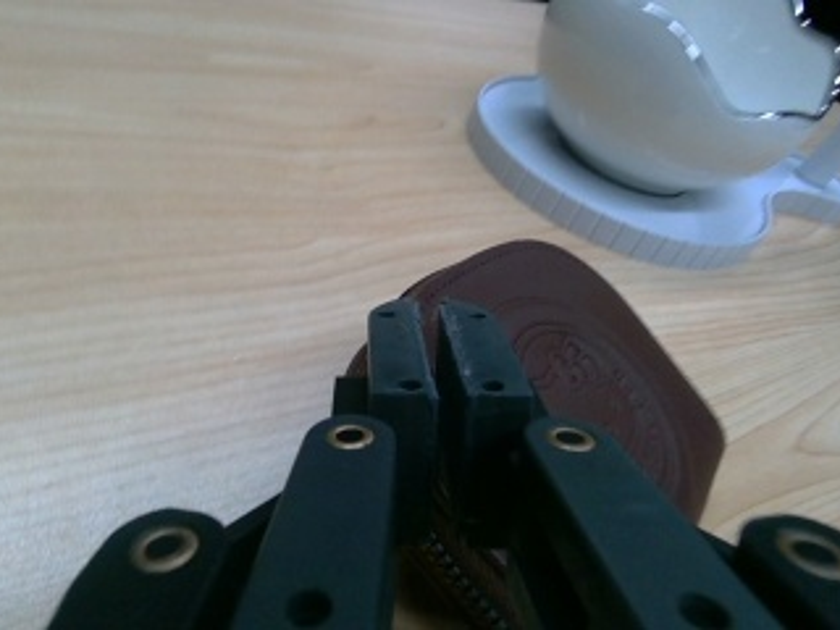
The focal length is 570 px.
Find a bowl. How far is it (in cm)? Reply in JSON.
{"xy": [691, 85], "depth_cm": 22.2}
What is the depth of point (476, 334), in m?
0.097
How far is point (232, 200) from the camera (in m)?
0.221
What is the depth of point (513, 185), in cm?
27.6
